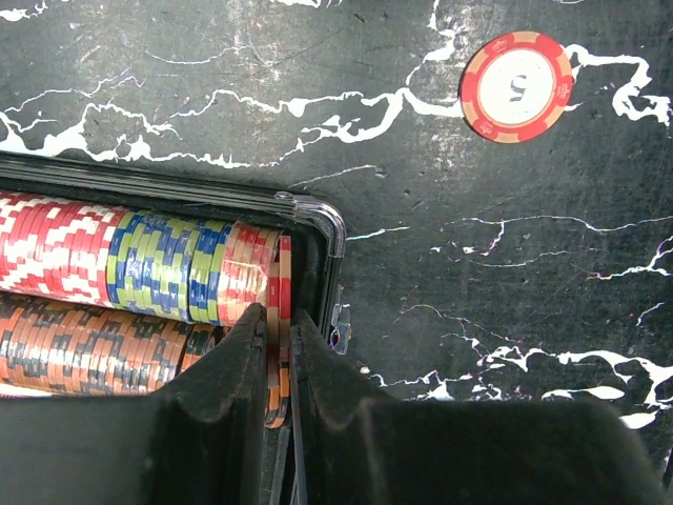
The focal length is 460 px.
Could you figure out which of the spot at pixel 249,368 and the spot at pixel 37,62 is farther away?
spot at pixel 37,62
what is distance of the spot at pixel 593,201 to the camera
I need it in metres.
0.195
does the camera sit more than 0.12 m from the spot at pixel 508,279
yes
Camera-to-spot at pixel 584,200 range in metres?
0.195
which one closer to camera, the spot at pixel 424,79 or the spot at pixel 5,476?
spot at pixel 5,476
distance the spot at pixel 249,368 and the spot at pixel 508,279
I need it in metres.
0.149
